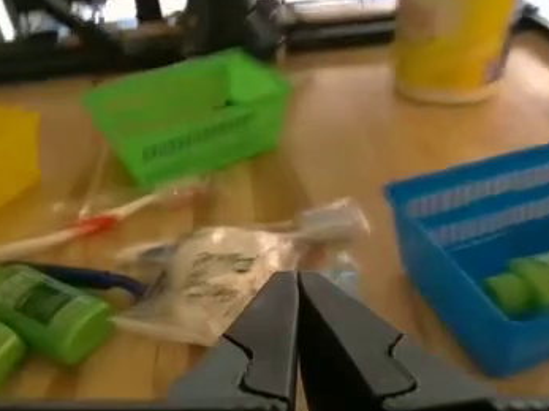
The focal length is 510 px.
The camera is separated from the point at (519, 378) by 24.9 centimeters.
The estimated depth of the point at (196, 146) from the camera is 39.5 centimeters.
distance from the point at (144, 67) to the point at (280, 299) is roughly 57.7 centimeters
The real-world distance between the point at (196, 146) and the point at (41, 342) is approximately 18.7 centimeters.
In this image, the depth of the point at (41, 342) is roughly 26.2 centimeters.
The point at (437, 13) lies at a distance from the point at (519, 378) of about 31.4 centimeters.
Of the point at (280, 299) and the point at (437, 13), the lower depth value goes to the point at (280, 299).
